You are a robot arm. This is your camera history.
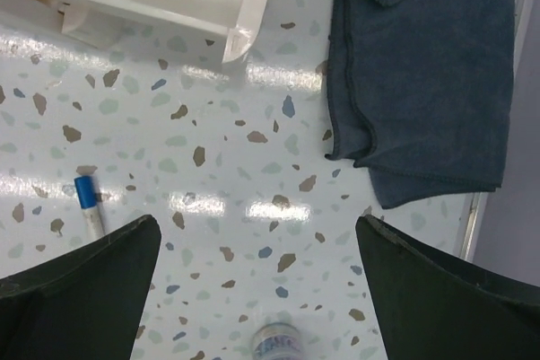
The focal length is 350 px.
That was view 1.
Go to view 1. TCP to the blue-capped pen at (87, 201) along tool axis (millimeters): 121
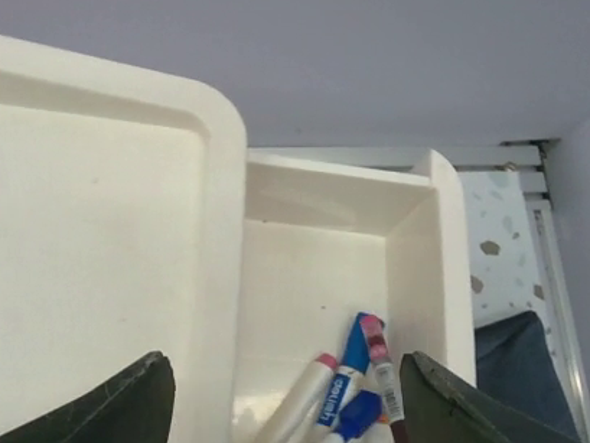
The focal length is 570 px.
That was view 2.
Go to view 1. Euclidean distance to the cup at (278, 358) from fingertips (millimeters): 257
